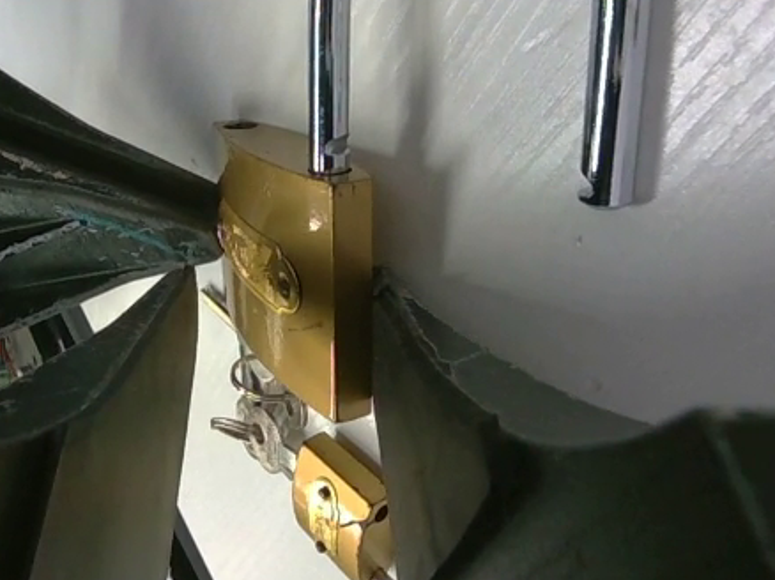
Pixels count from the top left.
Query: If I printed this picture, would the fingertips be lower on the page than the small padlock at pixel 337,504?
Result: No.
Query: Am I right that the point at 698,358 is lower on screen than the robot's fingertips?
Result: Yes.
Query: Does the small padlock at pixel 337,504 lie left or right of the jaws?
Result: Right.
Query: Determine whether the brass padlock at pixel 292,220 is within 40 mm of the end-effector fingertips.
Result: Yes.
